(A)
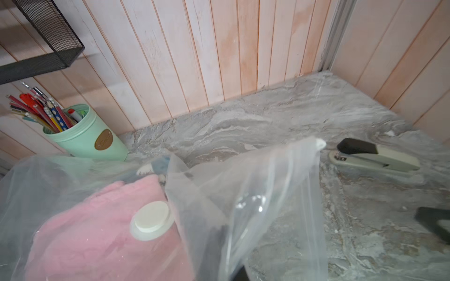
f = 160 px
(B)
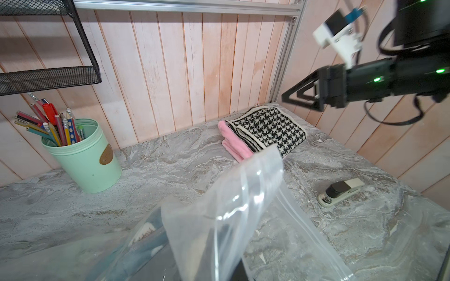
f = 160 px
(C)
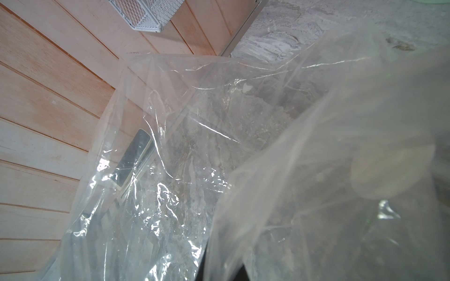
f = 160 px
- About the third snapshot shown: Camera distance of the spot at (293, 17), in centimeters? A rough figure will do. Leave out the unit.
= 29
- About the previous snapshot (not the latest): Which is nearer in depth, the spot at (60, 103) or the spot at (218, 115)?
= spot at (60, 103)
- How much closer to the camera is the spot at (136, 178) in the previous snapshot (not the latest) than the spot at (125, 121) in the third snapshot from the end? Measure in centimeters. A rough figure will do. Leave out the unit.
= 8
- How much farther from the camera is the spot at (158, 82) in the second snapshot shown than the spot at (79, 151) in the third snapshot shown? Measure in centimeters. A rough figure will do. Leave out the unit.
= 16
